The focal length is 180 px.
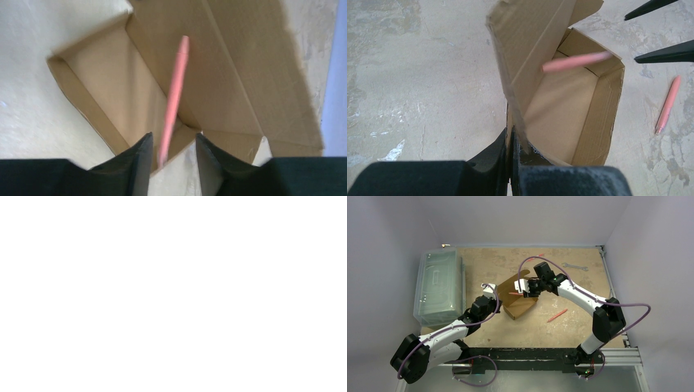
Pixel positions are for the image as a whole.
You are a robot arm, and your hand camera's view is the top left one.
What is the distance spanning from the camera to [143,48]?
0.813 ft

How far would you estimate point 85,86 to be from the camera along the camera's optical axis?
23.9cm

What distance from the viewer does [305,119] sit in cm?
13.3

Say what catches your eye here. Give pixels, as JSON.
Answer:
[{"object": "blurred pink pen", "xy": [175, 94]}]

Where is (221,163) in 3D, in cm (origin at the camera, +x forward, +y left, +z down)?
(8.0, -2.0, 2.8)

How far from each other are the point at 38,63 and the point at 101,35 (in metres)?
0.085

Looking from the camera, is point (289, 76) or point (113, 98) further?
point (113, 98)

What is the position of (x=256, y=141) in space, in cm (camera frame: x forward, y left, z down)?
(18.1, -8.1, 4.2)

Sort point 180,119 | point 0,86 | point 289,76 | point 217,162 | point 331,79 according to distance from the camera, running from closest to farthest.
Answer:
point 217,162 < point 289,76 < point 0,86 < point 180,119 < point 331,79

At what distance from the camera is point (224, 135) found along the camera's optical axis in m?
0.219

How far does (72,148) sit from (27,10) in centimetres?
18.0

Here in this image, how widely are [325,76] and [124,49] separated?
1.565 ft

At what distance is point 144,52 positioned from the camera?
25.0 centimetres

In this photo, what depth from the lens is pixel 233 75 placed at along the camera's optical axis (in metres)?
0.158

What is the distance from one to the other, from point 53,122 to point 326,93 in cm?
57.4

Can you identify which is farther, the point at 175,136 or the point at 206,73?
the point at 175,136

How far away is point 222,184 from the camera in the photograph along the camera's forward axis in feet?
0.198

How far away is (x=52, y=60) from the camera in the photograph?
0.213 metres
